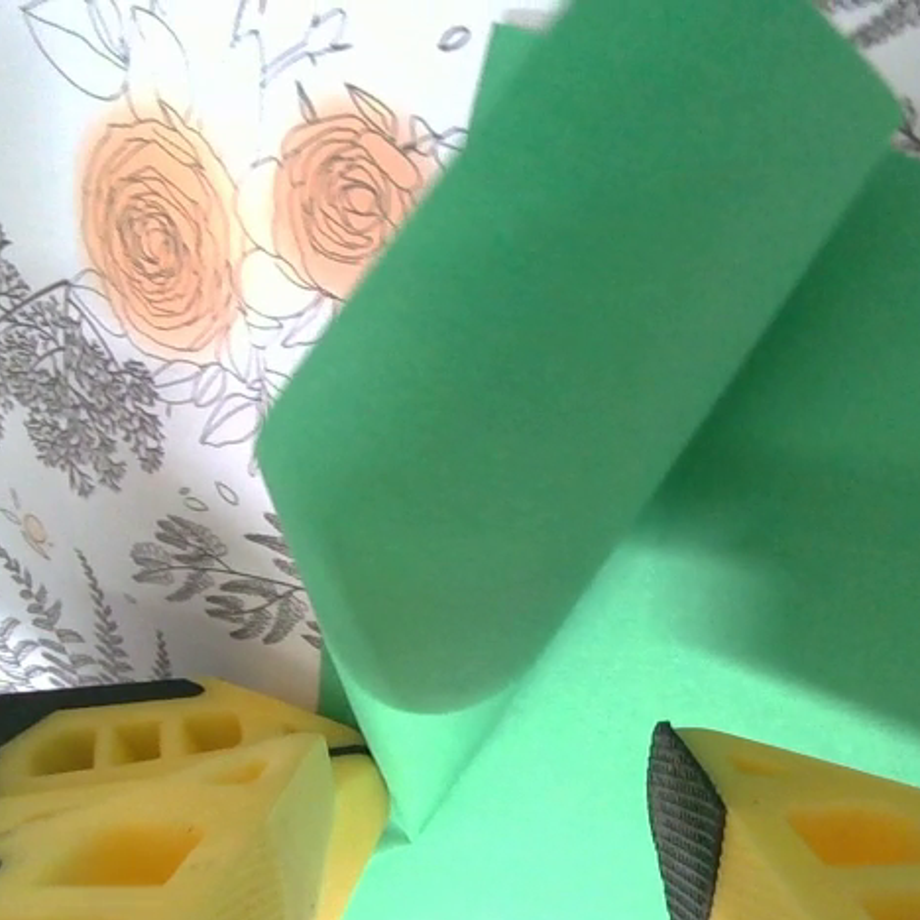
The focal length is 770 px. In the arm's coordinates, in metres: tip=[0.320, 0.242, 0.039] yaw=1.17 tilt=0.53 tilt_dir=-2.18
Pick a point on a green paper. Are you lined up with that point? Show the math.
Green paper: pixel (860, 578)
Where the gripper would land: (581, 657)
Error right in the picture ≈ 0.035 m
Error up in the picture ≈ 0.022 m
Picture right, in the arm's axes = (cos(yaw), sin(yaw)) = (cos(1.17), sin(1.17)) = (0.390, 0.921)
Picture up, in the arm's axes = (-sin(yaw), cos(yaw)) = (-0.921, 0.390)
Move = error right × picture right + error up × picture up = 0.035 × (0.390, 0.921) + 0.022 × (-0.921, 0.390) = (-0.007, 0.041) m
Target = tip + move = (0.320, 0.242) + (-0.007, 0.041) = (0.313, 0.283) m
Distance to move = √((-0.007)² + 0.041²) = 0.042 m
Lined up (within 0.02 m)? 0.042 ≥ 0.02, so no
